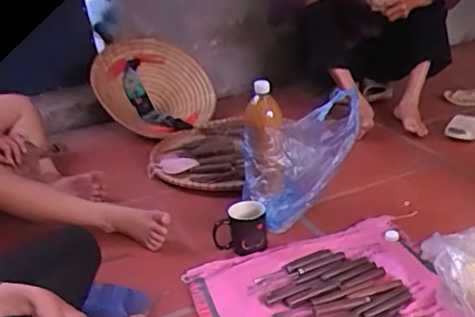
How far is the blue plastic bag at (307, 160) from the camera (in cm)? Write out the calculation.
Edges: (354, 91), (270, 232)
True size ≈ 36.9 cm
Size in pixels = √((354 - 270)² + (232 - 91)²) = 164 px
Focal length ≈ 570 px
Depth = focal length · true size / size in pixels = 570 · 36.9 / 164 = 128.2 cm
